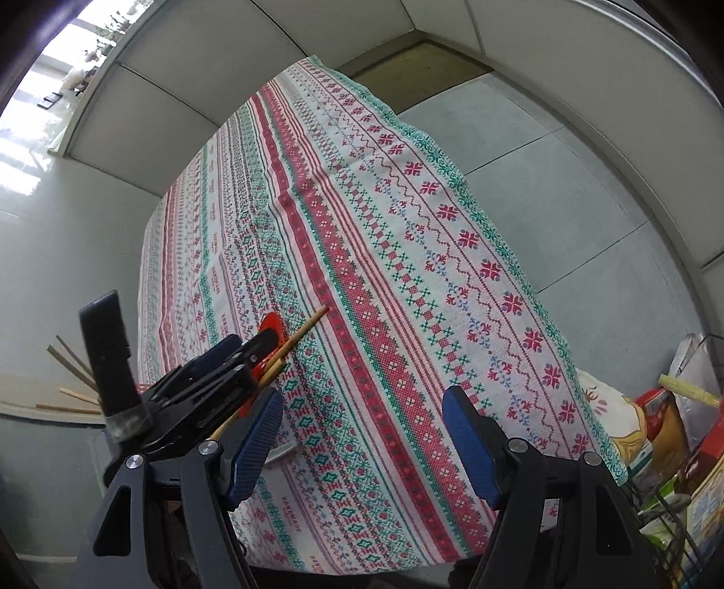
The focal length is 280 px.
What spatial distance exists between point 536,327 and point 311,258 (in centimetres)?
19.9

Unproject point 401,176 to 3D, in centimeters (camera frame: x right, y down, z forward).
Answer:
(3.3, -12.6, 22.3)

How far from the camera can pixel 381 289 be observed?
0.22m

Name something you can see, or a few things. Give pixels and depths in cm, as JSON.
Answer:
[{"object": "red spoon", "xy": [275, 324], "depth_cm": 24.3}, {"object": "chopstick", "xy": [309, 323], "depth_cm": 24.1}]

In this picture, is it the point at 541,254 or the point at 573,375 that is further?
the point at 541,254

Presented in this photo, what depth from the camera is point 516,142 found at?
480 mm

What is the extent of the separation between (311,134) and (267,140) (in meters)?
0.10

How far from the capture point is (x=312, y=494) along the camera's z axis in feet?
0.71

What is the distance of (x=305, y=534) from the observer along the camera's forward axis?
0.693 feet

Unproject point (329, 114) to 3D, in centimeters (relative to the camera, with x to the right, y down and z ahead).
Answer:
(-4.4, -26.1, 28.5)

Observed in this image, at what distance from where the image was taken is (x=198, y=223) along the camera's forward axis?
39.0 centimetres

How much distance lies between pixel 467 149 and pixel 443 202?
48.1 cm

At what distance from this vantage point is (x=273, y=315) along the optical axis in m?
0.25

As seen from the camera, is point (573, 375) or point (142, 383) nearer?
point (573, 375)

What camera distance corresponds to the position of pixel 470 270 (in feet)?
0.62

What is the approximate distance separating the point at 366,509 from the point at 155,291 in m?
0.52

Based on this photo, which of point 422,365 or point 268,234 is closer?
point 422,365

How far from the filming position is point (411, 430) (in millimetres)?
191
